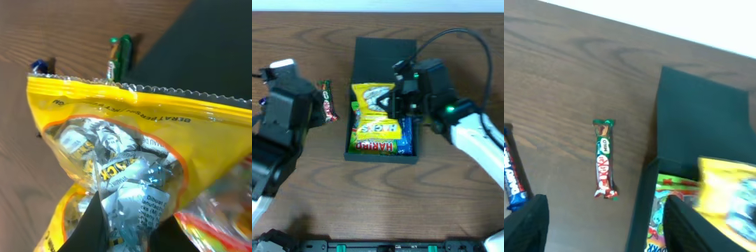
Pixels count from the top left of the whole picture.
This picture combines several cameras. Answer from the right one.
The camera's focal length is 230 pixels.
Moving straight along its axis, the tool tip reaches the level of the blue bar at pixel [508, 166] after eight inches.
